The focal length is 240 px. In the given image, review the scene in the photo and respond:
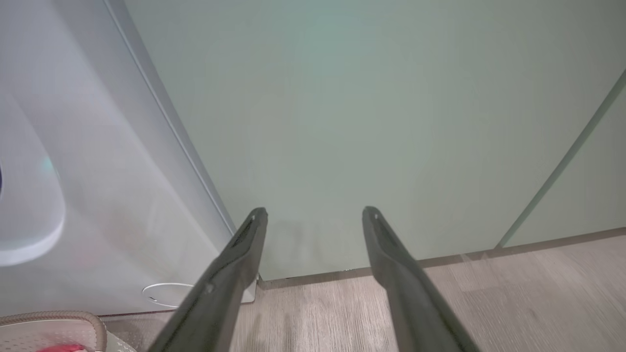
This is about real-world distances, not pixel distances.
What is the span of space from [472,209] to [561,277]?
34.0 centimetres

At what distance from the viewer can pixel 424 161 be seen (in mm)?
271

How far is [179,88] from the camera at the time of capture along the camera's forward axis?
0.19m

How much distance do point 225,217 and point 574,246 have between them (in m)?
0.74

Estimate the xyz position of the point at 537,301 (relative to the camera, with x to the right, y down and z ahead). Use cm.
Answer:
(42.9, 20.2, 44.5)

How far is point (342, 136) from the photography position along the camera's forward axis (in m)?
0.24

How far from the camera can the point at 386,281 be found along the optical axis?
8.1cm

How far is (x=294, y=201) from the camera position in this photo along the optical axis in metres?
0.29

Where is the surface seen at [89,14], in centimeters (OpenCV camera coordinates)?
(-15.0, -12.2, 14.8)

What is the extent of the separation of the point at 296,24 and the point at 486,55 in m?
0.16

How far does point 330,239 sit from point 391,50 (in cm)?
25.0

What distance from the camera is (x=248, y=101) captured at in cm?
20.5

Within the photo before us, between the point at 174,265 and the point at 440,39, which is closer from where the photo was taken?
the point at 440,39

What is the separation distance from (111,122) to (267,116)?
0.13 m

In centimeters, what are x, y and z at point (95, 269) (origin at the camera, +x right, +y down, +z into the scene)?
(-31.9, 10.6, 33.6)

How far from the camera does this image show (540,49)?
198 millimetres

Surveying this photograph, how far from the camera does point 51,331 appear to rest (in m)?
0.37

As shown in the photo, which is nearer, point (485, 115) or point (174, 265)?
point (485, 115)

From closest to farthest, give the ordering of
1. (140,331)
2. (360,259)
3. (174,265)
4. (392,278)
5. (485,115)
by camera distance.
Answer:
(392,278), (485,115), (174,265), (360,259), (140,331)

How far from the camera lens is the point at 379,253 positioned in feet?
0.28

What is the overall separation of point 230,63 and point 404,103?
15.4 cm

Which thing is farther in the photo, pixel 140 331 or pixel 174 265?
pixel 140 331

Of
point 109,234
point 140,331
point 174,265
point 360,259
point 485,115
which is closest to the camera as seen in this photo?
point 485,115
